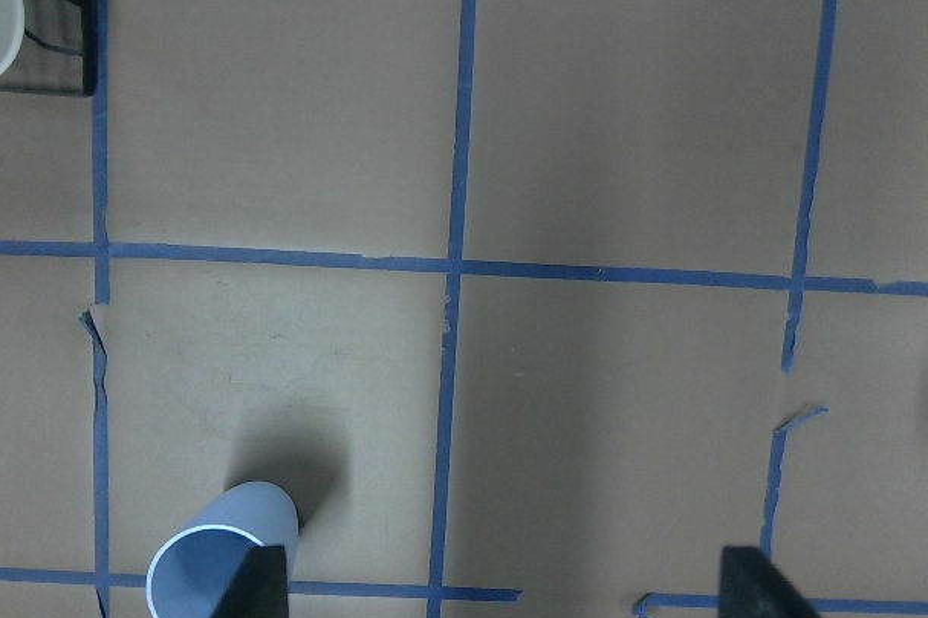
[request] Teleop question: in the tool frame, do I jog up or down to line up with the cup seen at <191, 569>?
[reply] Down
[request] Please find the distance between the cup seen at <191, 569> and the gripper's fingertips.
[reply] About 34.6 centimeters
